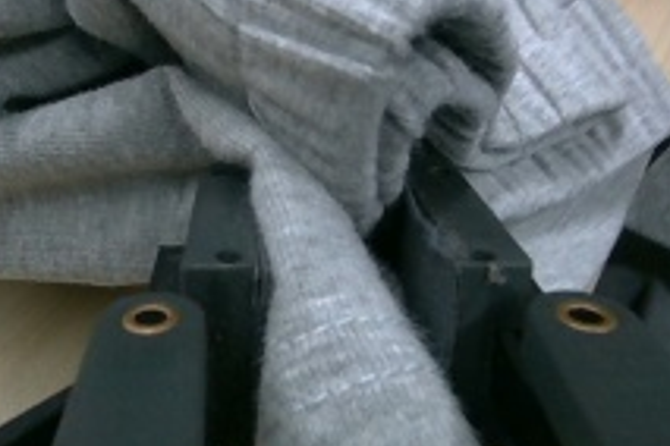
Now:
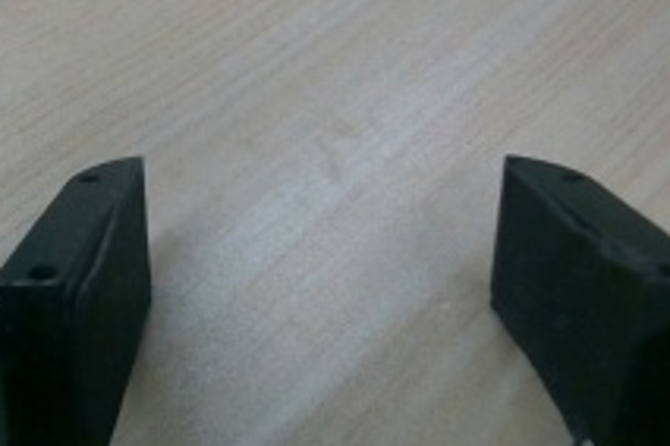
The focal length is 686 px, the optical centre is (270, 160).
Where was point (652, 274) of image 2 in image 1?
on the gripper
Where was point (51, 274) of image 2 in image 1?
on the gripper
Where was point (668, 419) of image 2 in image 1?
on the gripper
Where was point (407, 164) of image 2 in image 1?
out of view
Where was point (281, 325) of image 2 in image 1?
out of view
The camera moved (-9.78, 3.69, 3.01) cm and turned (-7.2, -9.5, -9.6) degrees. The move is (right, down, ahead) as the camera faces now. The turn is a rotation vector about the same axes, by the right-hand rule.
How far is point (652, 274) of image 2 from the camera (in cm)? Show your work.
Match in image 1: it moves with the camera, so can't triangulate
Depth by eye ~ 6.6 cm
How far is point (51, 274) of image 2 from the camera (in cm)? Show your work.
Match in image 1: it moves with the camera, so can't triangulate
Depth by eye ~ 6.8 cm
